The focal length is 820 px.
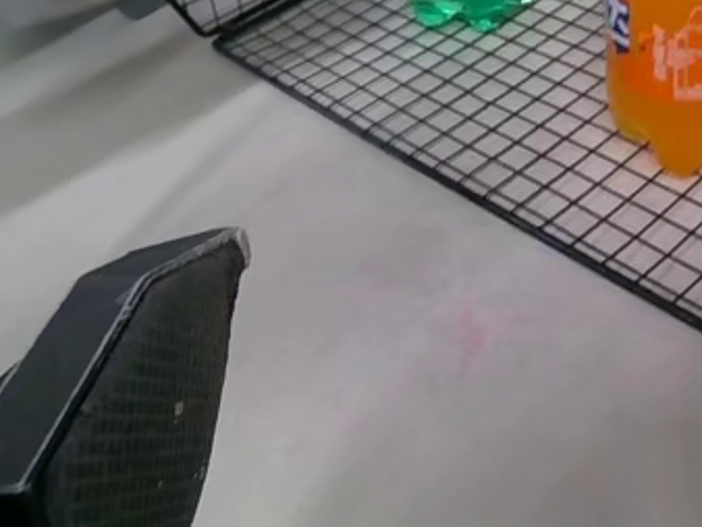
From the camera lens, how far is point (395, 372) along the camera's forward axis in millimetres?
234

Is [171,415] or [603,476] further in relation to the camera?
[603,476]

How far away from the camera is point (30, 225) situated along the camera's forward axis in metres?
0.326

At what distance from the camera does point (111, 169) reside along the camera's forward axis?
1.119 feet

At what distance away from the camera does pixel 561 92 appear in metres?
0.308

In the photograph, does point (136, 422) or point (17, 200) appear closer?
point (136, 422)

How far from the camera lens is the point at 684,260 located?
23.5 cm

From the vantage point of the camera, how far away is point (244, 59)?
15.03 inches

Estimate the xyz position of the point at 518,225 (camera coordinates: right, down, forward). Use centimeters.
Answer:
(5.4, -1.2, 26.2)

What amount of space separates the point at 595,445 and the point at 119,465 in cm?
15.5

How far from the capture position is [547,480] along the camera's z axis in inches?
7.81

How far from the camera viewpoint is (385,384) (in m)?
0.232

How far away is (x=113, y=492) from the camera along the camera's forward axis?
7.1cm

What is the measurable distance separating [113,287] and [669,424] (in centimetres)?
16.2

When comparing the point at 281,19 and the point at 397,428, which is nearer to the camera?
the point at 397,428

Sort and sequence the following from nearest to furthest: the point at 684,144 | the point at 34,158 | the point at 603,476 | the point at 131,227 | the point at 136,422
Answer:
the point at 136,422, the point at 603,476, the point at 684,144, the point at 131,227, the point at 34,158

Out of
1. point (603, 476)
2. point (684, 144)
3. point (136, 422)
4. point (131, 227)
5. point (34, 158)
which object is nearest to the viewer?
point (136, 422)

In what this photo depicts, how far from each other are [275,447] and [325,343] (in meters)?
0.036

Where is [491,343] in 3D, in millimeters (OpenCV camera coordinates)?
(40, 23, 232)

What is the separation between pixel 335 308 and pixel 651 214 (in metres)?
0.104

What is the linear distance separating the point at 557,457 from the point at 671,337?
0.160 feet

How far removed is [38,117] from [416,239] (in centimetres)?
20.4

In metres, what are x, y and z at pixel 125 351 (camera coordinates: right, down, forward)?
(-0.019, 0.007, 0.073)
